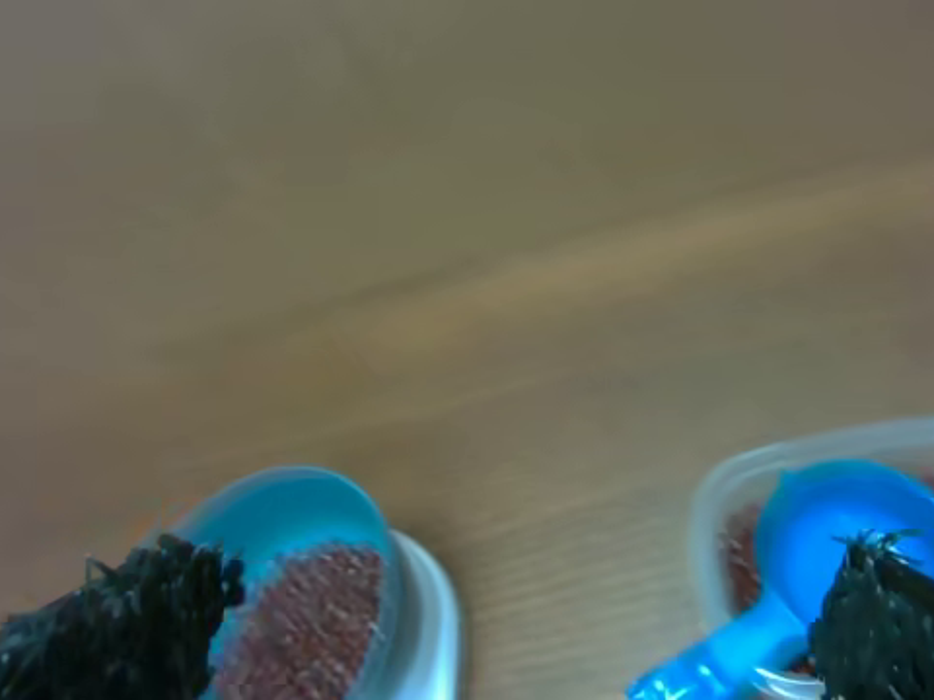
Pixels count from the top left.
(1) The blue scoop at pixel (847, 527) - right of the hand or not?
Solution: yes
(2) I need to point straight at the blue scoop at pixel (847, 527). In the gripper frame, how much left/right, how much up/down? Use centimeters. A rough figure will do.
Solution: 15 centimeters to the right and 13 centimeters down
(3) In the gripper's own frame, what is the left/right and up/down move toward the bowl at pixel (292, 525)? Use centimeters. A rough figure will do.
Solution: 15 centimeters to the left and 20 centimeters down
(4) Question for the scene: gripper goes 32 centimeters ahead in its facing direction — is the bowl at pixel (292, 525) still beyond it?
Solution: no
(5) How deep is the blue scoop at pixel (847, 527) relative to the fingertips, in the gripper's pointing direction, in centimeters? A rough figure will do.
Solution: 17 centimeters
